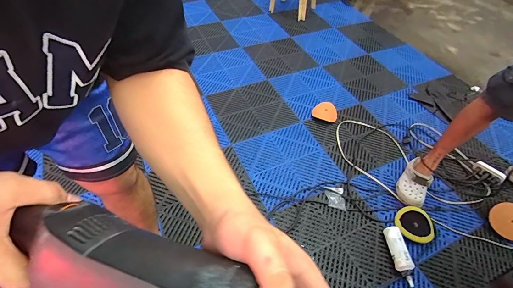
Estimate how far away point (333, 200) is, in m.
1.155
